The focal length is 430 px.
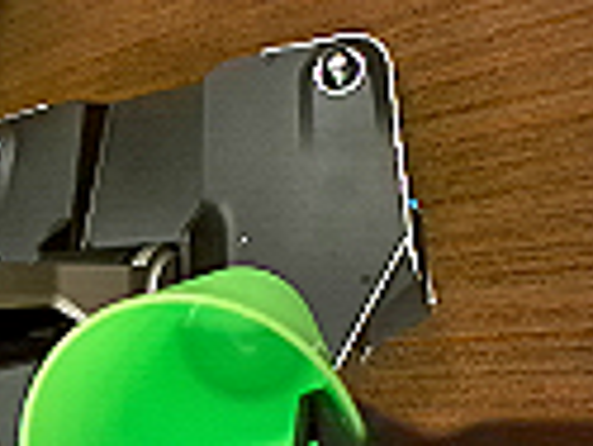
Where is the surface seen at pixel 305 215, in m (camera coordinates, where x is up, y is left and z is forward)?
(0.008, -0.009, 0.458)

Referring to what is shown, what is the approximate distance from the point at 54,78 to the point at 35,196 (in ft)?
1.211

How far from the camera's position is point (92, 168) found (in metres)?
0.587

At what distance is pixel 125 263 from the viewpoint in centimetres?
41.2

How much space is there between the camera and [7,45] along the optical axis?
0.888 metres

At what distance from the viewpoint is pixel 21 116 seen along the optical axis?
62.2 centimetres

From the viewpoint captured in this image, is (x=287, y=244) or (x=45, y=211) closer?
(x=287, y=244)

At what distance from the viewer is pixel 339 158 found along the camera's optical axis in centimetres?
46.5

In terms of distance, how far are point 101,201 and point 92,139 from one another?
0.308 ft

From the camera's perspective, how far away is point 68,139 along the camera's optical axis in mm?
582

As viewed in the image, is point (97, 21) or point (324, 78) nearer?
point (324, 78)

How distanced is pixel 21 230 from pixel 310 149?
41.2 cm

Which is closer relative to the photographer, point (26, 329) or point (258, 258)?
point (26, 329)

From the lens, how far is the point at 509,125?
0.584 meters

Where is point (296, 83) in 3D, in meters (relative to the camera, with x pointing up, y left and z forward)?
(0.164, 0.001, 0.501)

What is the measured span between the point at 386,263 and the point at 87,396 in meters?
0.337

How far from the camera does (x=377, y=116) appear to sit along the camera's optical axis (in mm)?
467
